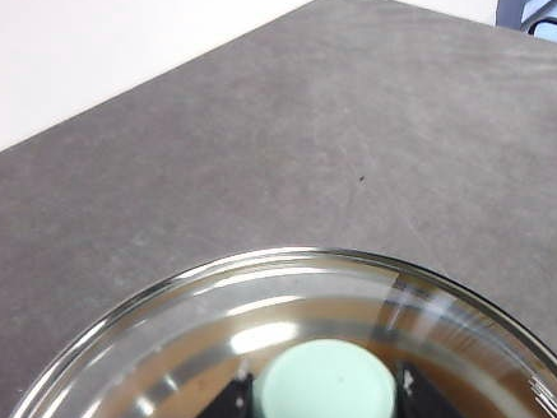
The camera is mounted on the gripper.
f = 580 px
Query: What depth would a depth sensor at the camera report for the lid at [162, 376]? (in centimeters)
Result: 17.8 centimetres from the camera.
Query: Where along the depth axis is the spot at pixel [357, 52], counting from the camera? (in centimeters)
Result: That's 70.2 centimetres.
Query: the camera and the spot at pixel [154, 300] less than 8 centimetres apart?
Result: no
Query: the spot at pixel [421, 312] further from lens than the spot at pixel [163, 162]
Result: no
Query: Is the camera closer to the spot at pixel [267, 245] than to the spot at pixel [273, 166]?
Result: yes
